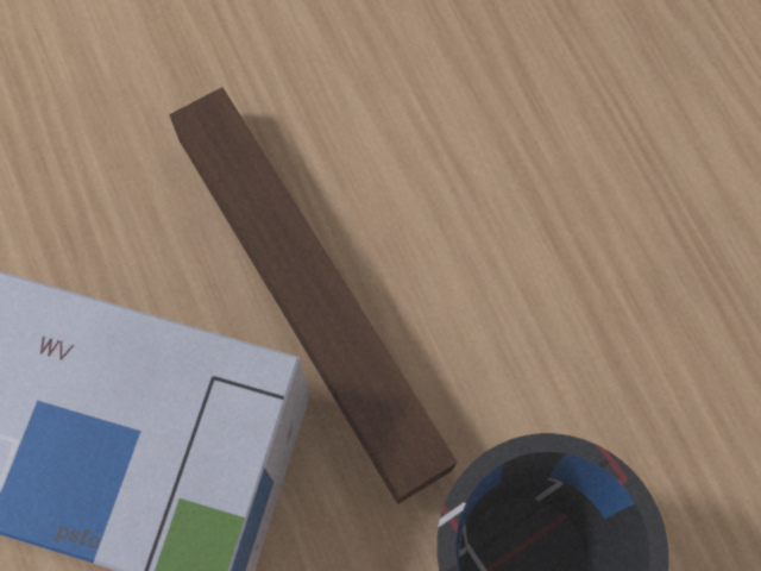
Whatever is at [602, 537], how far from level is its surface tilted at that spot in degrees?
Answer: 80
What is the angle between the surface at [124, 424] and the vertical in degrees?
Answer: 90
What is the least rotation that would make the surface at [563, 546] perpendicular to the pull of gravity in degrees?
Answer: 0
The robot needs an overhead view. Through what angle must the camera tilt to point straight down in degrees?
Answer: 18
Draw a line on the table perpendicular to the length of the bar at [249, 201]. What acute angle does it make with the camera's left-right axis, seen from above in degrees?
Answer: 34
